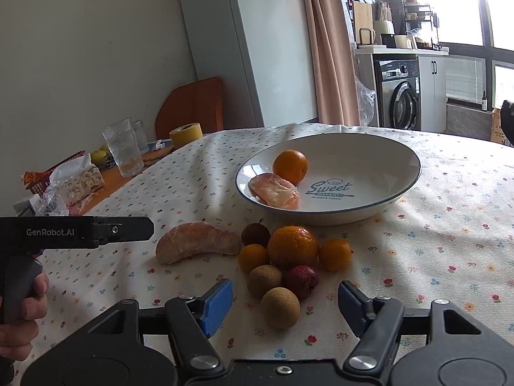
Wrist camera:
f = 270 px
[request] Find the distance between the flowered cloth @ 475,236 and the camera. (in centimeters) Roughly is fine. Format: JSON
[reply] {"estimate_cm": 20}
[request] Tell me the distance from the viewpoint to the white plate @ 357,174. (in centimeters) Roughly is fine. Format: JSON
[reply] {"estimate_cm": 33}
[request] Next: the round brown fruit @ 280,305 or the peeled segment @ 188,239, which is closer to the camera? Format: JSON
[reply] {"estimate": "round brown fruit"}
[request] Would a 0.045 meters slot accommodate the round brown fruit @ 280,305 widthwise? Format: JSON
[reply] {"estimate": true}
